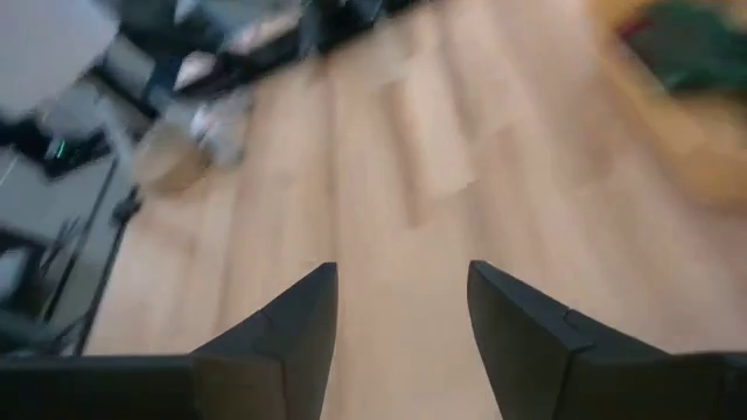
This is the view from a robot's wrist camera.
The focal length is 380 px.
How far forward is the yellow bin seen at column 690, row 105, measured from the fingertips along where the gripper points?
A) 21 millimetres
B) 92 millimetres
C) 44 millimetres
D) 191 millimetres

D

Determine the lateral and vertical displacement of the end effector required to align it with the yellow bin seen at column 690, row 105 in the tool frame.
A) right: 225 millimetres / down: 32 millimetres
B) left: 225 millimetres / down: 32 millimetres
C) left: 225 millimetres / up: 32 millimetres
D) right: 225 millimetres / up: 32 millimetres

D

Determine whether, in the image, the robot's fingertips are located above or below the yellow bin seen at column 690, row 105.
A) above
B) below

B

